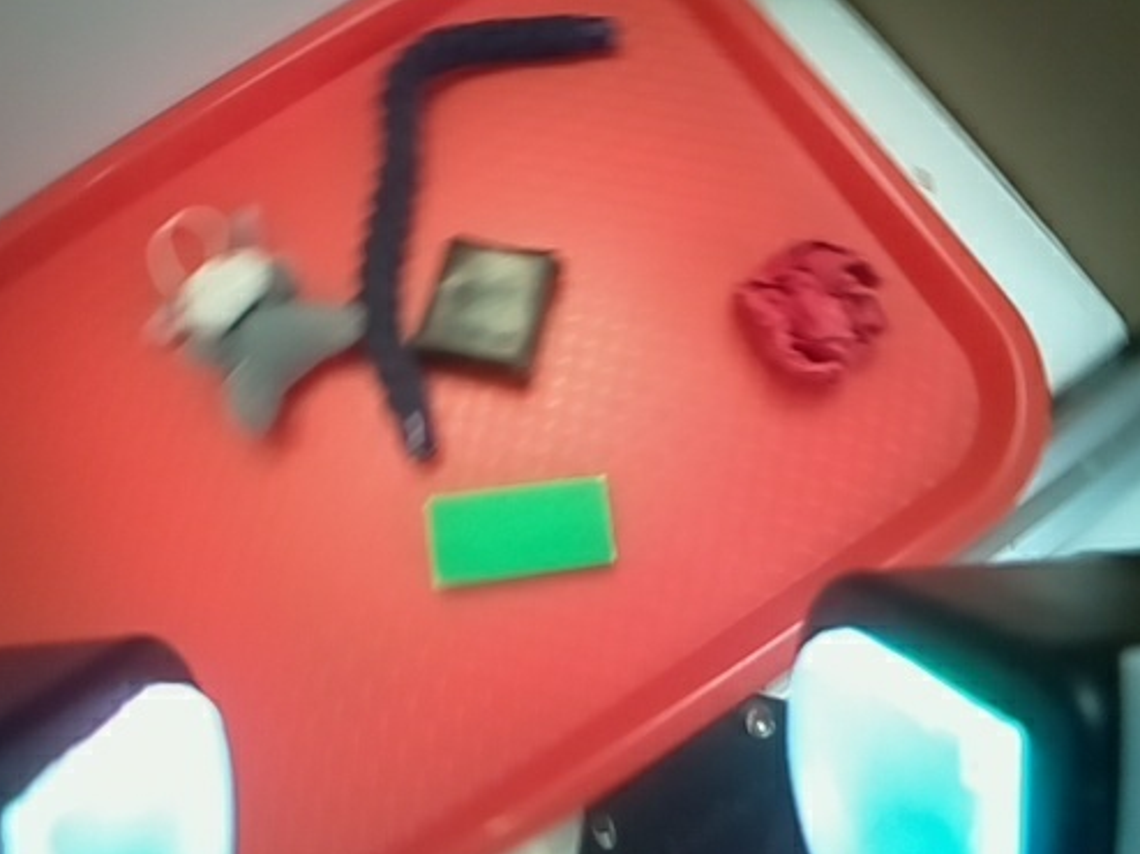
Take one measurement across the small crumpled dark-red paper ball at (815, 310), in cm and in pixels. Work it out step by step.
Actual size ≈ 4.5 cm
Endpoints: (766, 360), (864, 262)
Apparent size = √((864 - 766)² + (360 - 262)²) = 139 px
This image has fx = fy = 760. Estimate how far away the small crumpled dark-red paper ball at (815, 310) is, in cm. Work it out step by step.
Depth = focal length × actual size / apparent size = 760 × 4.5 / 139 = 24.6 cm
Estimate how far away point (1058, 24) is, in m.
0.238
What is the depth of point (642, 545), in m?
0.265
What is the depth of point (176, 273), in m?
0.297
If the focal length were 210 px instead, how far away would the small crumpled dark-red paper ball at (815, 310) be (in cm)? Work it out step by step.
Depth = focal length × actual size / apparent size = 210 × 4.5 / 139 = 6.8 cm
